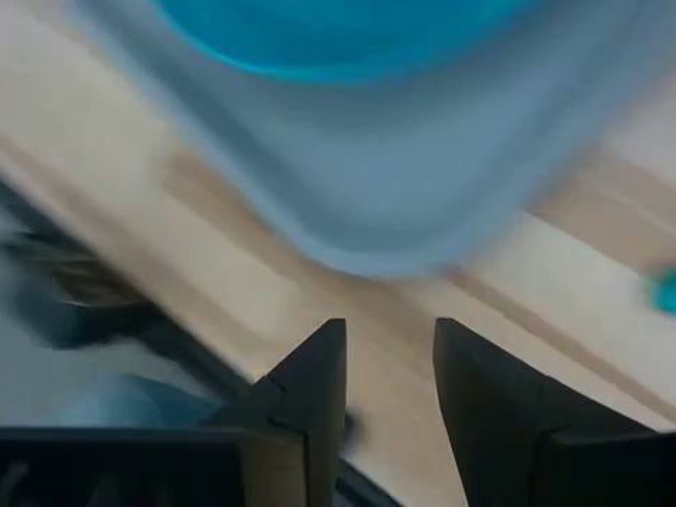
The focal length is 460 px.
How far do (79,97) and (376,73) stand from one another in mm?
206

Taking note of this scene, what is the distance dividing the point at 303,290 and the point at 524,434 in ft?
0.578

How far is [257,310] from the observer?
0.242 metres

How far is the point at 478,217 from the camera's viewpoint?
18.4cm

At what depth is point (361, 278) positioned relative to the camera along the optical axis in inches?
8.68

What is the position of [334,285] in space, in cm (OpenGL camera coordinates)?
(-0.2, -1.6, -22.6)

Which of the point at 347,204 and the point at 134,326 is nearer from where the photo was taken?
the point at 347,204

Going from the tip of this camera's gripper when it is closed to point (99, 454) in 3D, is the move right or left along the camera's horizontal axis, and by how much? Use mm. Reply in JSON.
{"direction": "left", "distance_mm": 31}

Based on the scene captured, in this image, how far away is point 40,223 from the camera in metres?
0.295

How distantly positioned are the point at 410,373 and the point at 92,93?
10.02 inches

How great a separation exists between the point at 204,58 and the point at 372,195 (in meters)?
0.127

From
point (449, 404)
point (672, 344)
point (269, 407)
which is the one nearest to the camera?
point (269, 407)

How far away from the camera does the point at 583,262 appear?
7.45 inches

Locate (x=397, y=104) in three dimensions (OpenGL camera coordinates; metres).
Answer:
(0.029, 0.071, -0.217)

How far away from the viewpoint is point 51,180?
29.4 cm

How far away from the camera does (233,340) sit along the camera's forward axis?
0.245 metres

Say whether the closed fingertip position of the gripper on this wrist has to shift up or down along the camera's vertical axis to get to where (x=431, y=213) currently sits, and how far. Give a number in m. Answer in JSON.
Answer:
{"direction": "up", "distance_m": 0.038}

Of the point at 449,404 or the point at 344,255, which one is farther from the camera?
the point at 344,255

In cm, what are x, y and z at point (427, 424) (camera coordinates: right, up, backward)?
(4.2, -7.9, -21.0)

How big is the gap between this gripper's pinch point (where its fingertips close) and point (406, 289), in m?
0.107

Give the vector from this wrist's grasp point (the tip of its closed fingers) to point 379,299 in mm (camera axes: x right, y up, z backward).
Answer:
(7, -2, -109)

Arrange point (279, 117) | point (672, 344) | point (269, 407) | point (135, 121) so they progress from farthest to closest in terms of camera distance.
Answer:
point (135, 121) → point (279, 117) → point (672, 344) → point (269, 407)

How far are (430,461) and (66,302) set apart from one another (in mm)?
183

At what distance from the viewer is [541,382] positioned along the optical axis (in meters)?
0.072

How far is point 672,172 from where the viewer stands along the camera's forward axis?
18.0 cm

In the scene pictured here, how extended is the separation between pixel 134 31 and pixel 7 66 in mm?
116

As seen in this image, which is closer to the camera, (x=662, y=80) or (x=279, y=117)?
(x=662, y=80)
